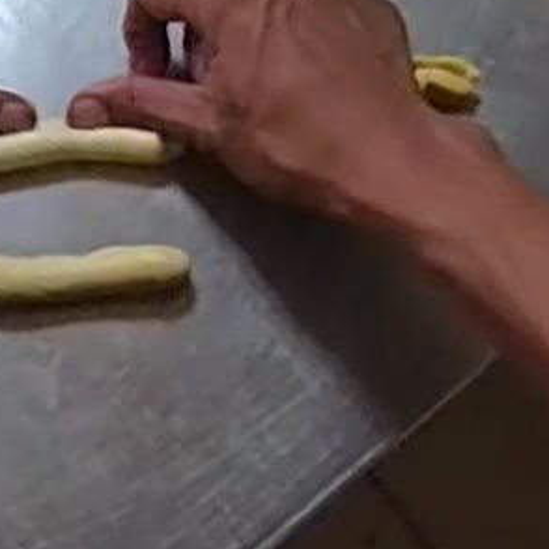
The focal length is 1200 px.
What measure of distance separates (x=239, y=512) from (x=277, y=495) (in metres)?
0.016

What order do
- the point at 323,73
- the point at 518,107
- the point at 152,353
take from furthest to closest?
1. the point at 518,107
2. the point at 152,353
3. the point at 323,73

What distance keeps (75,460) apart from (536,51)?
10.41 inches

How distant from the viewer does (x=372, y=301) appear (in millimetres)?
565

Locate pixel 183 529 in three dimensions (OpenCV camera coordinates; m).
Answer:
(-0.034, 0.095, 0.449)

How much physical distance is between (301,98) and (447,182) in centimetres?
6.1

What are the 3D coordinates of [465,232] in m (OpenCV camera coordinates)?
(0.061, -0.014, 0.394)

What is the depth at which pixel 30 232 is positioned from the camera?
1.557 feet

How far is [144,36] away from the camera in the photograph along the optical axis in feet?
1.587

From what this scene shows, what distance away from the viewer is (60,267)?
458 mm

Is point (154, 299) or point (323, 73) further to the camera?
point (154, 299)

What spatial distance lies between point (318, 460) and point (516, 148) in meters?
0.158

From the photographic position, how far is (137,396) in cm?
46.1

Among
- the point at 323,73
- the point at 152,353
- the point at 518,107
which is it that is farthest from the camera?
the point at 518,107

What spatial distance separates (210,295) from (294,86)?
0.319 feet

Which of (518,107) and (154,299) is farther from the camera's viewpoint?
(518,107)

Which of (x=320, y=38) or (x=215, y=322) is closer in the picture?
(x=320, y=38)

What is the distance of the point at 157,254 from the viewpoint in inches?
18.13

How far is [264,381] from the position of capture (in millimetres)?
469

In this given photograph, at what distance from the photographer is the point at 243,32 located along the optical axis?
43.3 centimetres

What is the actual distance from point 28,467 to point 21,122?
0.137 metres

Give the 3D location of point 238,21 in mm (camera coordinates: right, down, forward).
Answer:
(-13, -92, 435)

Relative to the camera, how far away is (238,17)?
0.435 meters
